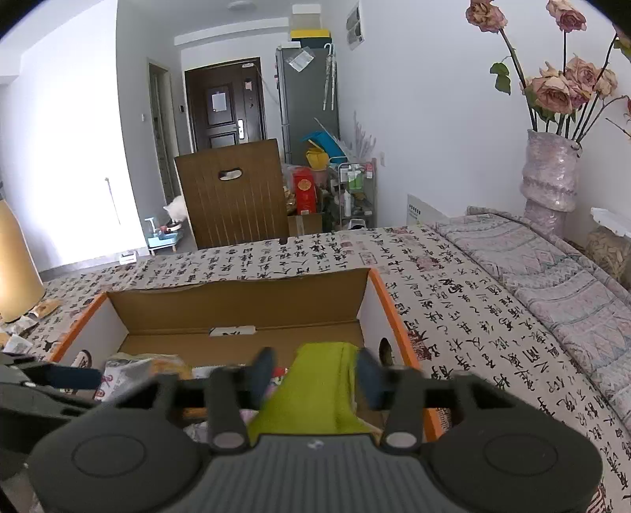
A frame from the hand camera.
Prompt: does the surface at <266, 228> sit closer to the lens than the surface at <151, 143> does
[A] No
[B] Yes
Response: [B] Yes

Prompt: Next: the surface at <216, 208> or the surface at <228, 58>, which is closer to the camera?
[A] the surface at <228, 58>
[B] the surface at <216, 208>
Response: [B] the surface at <216, 208>

Prompt: Give me the depth of the surface at <420, 206>.
[A] 4.3 ft
[B] 8.8 ft
[C] 2.1 ft
Response: [A] 4.3 ft

